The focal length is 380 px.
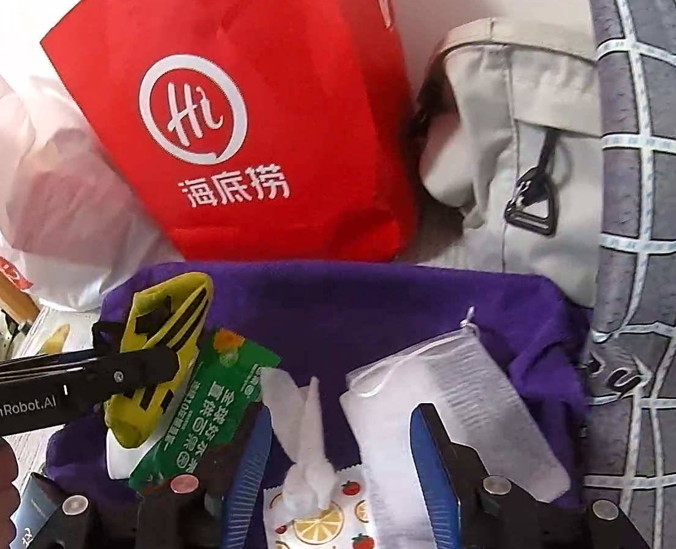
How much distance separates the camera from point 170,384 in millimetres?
180

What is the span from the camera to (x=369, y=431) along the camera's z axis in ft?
0.57

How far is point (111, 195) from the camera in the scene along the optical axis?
32.1cm

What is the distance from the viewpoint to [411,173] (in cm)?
27.4

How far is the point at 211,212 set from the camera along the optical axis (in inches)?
11.45

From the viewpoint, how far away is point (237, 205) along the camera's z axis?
0.908 feet

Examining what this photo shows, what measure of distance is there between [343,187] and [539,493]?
20.4 centimetres

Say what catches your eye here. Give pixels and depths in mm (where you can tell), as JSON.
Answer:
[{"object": "white mesh bag", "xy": [456, 388]}, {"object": "tissue pack", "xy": [326, 537], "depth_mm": 164}]

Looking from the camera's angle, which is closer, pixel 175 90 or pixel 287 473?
pixel 287 473

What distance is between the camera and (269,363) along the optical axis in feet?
0.71

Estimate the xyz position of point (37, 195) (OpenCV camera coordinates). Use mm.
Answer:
(-273, -81, 260)

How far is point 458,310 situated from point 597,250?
97mm

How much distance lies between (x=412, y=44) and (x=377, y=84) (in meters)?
0.10

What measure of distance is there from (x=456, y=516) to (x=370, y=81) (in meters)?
0.21

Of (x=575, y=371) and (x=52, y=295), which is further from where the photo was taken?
(x=52, y=295)

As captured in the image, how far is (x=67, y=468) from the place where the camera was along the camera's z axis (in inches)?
8.05

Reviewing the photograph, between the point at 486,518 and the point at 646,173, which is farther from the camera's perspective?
the point at 646,173

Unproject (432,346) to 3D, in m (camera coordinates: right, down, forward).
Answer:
(0.048, 0.036, 0.185)
